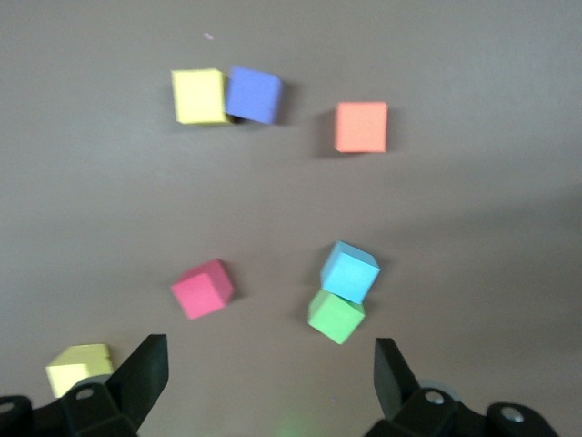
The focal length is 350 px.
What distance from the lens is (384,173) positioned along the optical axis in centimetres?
51.7

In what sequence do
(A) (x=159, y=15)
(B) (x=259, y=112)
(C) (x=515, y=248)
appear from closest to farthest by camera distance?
(B) (x=259, y=112)
(A) (x=159, y=15)
(C) (x=515, y=248)

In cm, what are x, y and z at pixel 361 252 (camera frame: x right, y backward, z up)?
(10.2, -53.0, -4.5)

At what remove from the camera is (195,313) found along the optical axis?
521 millimetres

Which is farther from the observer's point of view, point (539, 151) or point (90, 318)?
point (90, 318)

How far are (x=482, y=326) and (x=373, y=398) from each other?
0.219 meters

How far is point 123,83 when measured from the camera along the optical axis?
0.506 metres

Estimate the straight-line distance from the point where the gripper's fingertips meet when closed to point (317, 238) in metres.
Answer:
0.385

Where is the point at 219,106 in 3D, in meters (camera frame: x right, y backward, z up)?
(-0.095, -0.448, 0.147)

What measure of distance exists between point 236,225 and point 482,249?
378 mm

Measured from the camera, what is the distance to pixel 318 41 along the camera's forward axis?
481 mm

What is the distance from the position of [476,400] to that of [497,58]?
539 mm

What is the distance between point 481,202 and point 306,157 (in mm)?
267

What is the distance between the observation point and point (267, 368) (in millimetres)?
601

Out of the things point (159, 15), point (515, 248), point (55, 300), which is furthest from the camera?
point (55, 300)

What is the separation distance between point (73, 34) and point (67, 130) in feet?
0.442

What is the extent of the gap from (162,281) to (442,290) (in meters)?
0.450

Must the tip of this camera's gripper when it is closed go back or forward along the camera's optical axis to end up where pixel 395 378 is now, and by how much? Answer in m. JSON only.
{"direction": "back", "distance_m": 0.046}

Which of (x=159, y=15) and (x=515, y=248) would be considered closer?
(x=159, y=15)

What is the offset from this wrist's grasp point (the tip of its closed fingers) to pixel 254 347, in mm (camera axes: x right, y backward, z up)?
(-57, -429, -148)

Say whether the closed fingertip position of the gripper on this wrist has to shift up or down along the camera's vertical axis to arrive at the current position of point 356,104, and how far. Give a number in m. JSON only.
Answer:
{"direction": "up", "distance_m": 0.210}

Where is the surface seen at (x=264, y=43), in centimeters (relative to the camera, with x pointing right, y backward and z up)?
(-4.1, -48.5, 24.8)

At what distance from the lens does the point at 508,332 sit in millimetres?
564

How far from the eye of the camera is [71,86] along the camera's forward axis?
51.0 centimetres

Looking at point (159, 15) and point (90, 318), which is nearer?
point (159, 15)

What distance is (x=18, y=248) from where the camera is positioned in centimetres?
57.3

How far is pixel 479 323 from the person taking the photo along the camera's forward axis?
0.563 m
